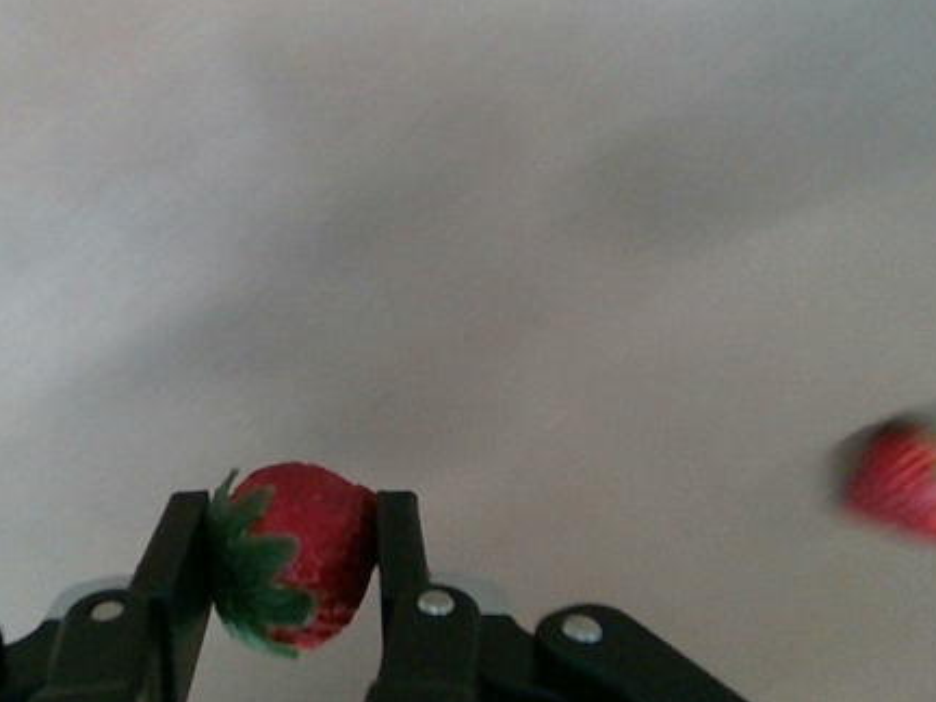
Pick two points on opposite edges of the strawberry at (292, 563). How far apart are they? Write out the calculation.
Actual span ≈ 3.2 cm
Opposite edges: (292, 464), (292, 655)
Apparent span = 655 - 464 = 191 px
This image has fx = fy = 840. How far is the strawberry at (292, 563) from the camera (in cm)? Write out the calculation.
Depth = focal length · actual span / apparent span = 840 · 3.2 / 191 = 14.1 cm
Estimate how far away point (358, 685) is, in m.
0.330
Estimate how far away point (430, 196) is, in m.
0.267
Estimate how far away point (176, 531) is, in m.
0.141
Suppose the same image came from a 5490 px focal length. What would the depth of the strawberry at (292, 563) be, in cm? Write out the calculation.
Depth = focal length · actual span / apparent span = 5490 · 3.2 / 191 = 92.0 cm
